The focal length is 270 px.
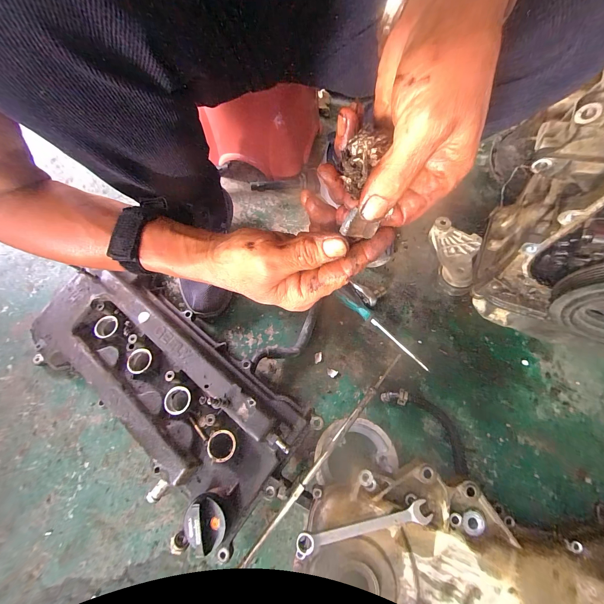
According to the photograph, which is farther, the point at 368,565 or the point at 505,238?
the point at 505,238

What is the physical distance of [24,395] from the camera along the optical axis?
0.443 m

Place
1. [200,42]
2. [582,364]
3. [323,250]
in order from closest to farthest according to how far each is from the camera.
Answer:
1. [323,250]
2. [200,42]
3. [582,364]

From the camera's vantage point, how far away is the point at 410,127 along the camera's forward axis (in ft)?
0.446

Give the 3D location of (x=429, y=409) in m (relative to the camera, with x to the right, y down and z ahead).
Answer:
(0.209, 0.177, 0.446)

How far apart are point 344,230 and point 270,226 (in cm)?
43.3

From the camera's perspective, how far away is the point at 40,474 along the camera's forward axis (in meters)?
0.402

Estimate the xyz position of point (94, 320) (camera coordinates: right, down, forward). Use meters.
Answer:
(-0.324, 0.029, 0.426)

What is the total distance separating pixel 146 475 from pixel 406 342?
1.529ft

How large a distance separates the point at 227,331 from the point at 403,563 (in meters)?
0.403

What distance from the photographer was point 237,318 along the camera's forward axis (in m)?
0.509

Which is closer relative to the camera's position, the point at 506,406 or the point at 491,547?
the point at 491,547

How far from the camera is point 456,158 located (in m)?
0.152

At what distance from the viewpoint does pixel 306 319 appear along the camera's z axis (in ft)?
1.614

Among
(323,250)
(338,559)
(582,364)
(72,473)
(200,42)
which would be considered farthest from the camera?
(582,364)

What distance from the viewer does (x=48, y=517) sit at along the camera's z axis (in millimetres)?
384

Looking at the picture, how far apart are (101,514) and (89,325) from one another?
0.272 m

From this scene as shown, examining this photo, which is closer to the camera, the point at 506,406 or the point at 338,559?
the point at 338,559

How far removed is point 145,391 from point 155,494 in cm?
13.0

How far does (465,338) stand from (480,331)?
3.4 cm

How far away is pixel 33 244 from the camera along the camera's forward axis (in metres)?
0.228

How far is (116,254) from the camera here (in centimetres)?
22.1

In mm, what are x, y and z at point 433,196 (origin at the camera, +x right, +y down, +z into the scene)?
(82, -65, 169)
